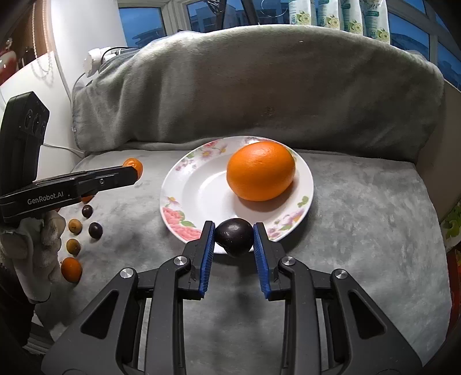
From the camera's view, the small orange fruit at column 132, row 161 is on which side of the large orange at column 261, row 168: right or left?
left

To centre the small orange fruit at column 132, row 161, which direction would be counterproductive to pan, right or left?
right

